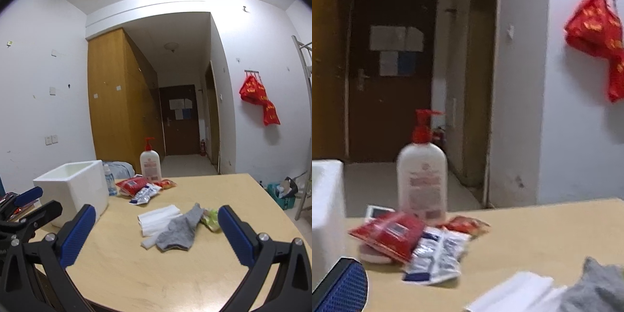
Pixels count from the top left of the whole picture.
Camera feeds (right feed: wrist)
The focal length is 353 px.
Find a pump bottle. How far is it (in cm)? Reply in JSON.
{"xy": [423, 181], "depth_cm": 54.7}
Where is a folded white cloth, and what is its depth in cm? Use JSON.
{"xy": [517, 304], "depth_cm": 37.4}
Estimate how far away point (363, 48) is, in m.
3.726
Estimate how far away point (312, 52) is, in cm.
185.2
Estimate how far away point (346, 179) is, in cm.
332.1
